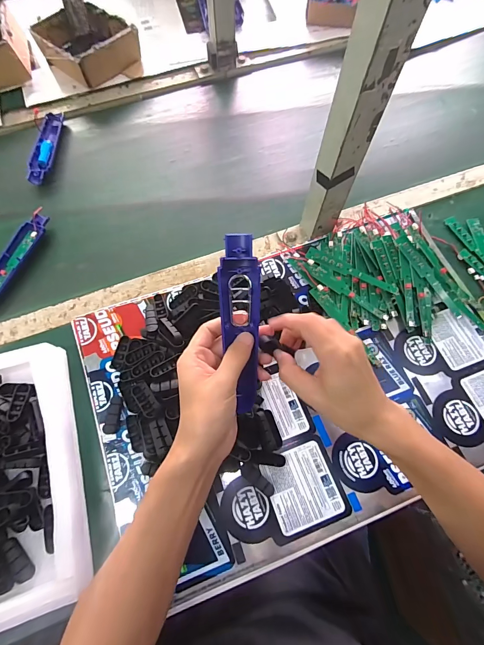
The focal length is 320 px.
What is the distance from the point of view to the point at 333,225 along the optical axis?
1.668 feet

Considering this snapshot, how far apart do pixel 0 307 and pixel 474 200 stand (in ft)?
2.672

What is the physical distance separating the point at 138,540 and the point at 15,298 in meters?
0.419

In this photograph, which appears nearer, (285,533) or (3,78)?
(285,533)

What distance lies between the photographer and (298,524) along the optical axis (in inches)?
14.73

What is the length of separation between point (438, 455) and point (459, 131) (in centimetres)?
67.8

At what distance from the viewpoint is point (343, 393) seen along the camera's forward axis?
11.34 inches

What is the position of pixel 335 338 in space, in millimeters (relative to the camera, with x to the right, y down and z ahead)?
(85, 15, 293)

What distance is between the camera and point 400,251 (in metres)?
0.480

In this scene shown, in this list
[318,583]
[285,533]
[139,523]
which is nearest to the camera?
[139,523]

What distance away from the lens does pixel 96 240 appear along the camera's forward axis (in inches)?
20.97

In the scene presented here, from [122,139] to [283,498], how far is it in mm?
672

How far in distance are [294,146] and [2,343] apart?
0.596 m

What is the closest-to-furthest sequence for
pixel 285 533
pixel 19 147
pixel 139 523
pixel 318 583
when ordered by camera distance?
pixel 139 523
pixel 285 533
pixel 318 583
pixel 19 147

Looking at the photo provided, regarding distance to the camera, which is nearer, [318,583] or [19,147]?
[318,583]

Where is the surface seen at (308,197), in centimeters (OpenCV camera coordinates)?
(9.9, -18.5, 47.9)

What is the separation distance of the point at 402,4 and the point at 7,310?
0.600 meters

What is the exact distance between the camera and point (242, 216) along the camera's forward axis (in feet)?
1.788

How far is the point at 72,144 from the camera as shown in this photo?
2.020 ft

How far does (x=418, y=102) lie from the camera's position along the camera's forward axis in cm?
66.3

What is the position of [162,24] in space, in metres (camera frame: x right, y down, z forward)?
(-0.187, -0.699, 0.760)

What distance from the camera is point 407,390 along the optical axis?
433 millimetres
